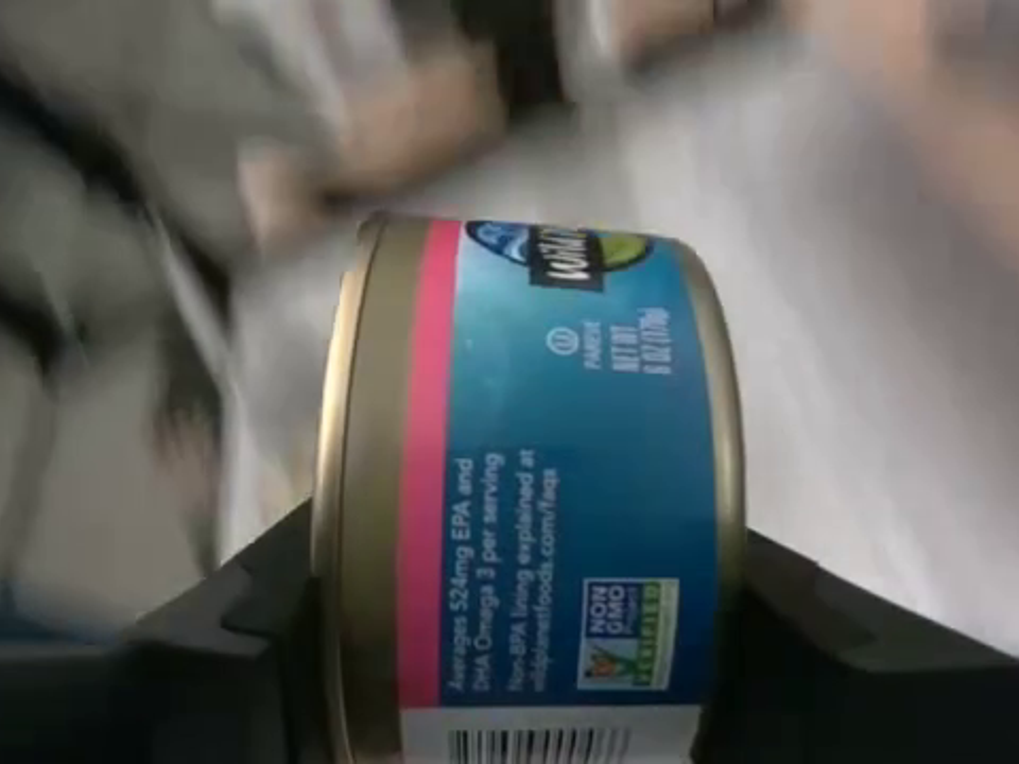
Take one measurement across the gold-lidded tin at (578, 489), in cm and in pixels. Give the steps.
Real size ≈ 4.5 cm
Edge pixels: (317, 489), (741, 489)
Size in pixels = 741 − 317 = 424 px
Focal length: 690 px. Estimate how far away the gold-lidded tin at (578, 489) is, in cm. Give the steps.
Depth = focal length × real size ÷ size in pixels = 690 × 4.5 ÷ 424 = 7.3 cm
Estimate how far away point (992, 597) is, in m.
0.33
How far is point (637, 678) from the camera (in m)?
0.07
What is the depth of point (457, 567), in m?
0.07
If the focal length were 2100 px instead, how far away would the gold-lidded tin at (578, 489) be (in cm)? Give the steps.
Depth = focal length × real size ÷ size in pixels = 2100 × 4.5 ÷ 424 = 22.3 cm
